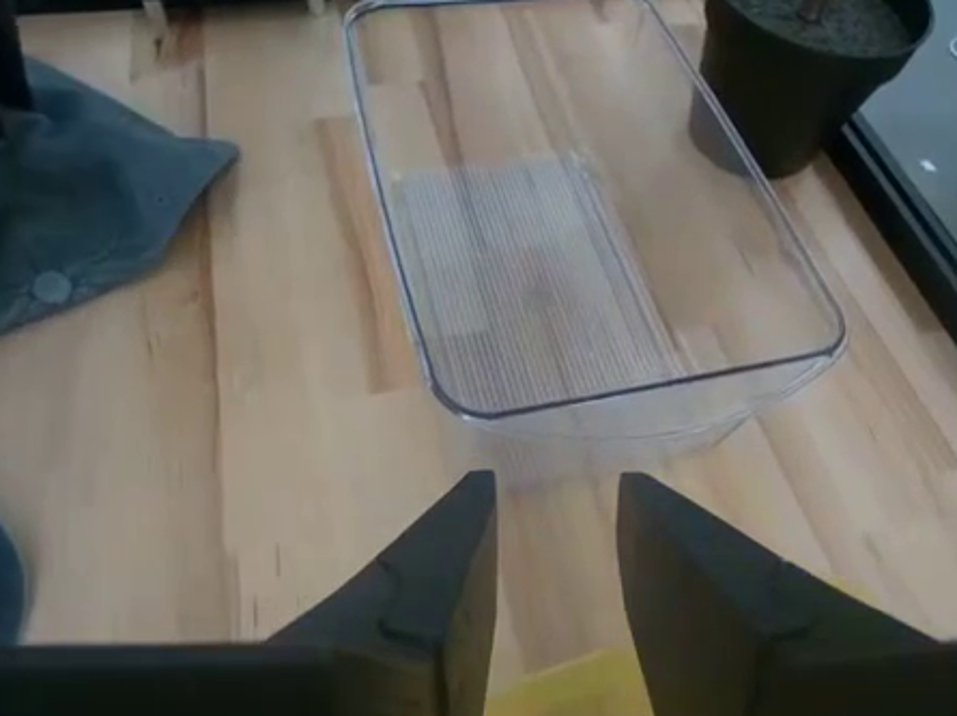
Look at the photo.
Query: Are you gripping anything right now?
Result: No, the jaws look open and empty
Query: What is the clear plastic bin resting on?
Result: The clear plastic bin is resting on a wooden surface.
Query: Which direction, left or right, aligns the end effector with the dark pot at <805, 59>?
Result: right
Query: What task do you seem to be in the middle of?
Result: Unclear; perhaps tabletop pick-and-place
